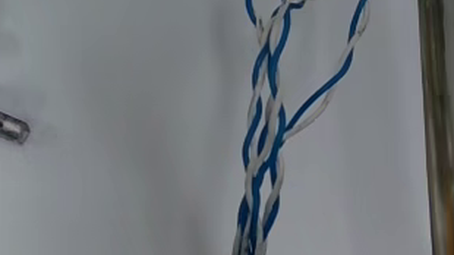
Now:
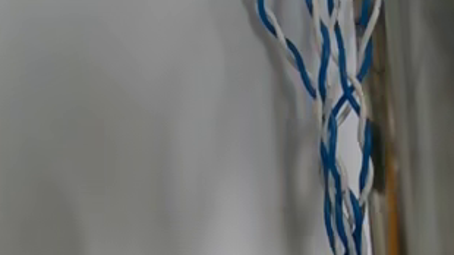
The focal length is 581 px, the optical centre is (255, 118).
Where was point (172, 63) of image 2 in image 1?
[285, 101]
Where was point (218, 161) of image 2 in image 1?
[316, 175]
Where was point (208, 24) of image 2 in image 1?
[313, 73]
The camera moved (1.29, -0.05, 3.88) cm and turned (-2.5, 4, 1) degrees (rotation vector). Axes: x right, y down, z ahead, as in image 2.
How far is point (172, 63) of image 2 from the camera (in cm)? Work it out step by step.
In image 1: (285, 101)
Lens distortion: small
With the camera's turn undone = (285, 101) rotated by (2.5, -4, -1) degrees = (244, 75)
Shift in x = 244 − 172 = 72 px
Pixels from centre = 244 − 255 = -11 px
Depth = (focal length × move right − pixels from centre × move ahead) ÷ shift = (581 × 1.29 − (-11) × 3.88) ÷ 72 = (749.49 − (-42.68)) ÷ 72 = 792.17 ÷ 72 = 11.0 cm
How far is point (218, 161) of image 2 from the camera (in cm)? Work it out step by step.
In image 1: (316, 175)
Lens distortion: small
With the camera's turn undone = (316, 175) rotated by (2.5, -4, -1) degrees = (276, 149)
Shift in x = 276 − 218 = 58 px
Pixels from centre = 276 − 255 = 21 px
Depth = (focal length × move right − pixels from centre × move ahead) ÷ shift = (581 × 1.29 − 21 × 3.88) ÷ 58 = (749.49 − 81.48) ÷ 58 = 668.01 ÷ 58 = 11.5 cm
